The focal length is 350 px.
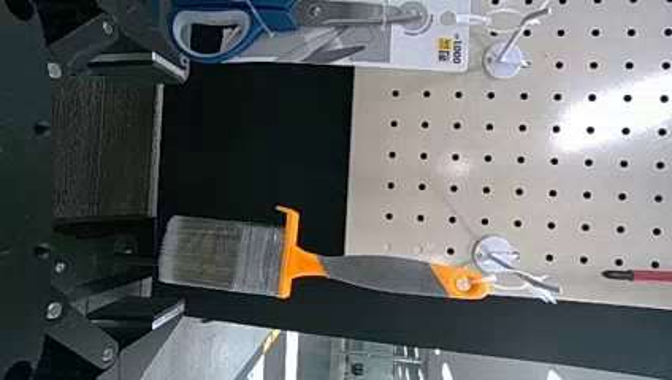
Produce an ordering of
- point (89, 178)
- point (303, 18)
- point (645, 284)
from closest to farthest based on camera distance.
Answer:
point (303, 18) → point (645, 284) → point (89, 178)

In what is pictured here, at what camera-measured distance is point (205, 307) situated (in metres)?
0.427

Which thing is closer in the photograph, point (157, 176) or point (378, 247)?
point (378, 247)

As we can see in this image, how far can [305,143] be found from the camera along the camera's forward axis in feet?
1.285

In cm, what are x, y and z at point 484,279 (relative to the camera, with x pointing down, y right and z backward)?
(6.4, 10.1, -24.2)

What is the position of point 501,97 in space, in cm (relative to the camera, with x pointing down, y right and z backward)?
(-9.0, 15.8, -33.7)

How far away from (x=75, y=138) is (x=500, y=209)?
0.456 metres

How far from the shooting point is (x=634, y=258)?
0.320 m

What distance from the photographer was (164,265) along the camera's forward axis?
26.9 centimetres

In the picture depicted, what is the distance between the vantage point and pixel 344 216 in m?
0.387

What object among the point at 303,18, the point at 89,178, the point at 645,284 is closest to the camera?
the point at 303,18

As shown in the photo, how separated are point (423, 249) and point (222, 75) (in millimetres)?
301

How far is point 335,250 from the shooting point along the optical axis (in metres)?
0.389

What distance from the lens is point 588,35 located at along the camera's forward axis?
1.075 ft

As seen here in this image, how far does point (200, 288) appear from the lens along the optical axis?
0.430 metres

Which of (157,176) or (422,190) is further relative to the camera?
(157,176)

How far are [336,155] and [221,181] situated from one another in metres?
0.141

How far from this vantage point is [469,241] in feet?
1.107

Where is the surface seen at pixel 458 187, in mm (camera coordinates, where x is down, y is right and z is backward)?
(-1, 116, -340)

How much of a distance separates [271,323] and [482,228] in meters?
0.265

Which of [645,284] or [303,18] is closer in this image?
[303,18]

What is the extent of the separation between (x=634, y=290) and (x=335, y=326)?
301 millimetres

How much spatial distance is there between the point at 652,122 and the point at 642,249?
4.69 inches
